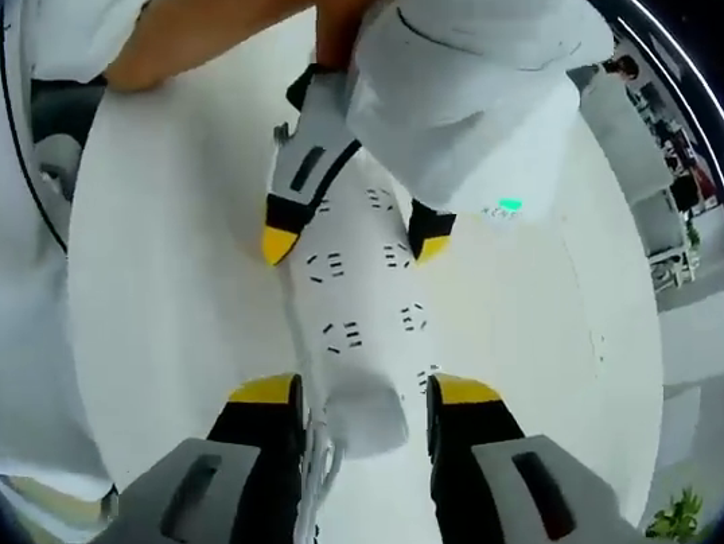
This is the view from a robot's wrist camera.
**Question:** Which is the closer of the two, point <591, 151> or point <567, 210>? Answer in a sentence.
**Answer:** Comparing point <591, 151> and point <567, 210>, the smaller distance from the camera belongs to point <567, 210>.

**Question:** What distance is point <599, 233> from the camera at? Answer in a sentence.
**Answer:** The depth of point <599, 233> is 40.6 cm.

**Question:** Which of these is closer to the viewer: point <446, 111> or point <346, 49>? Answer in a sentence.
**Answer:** Between point <446, 111> and point <346, 49>, the lens is nearest to point <446, 111>.

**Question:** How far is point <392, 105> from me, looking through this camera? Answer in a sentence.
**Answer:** From where the picture was taken, point <392, 105> is about 6.0 cm away.

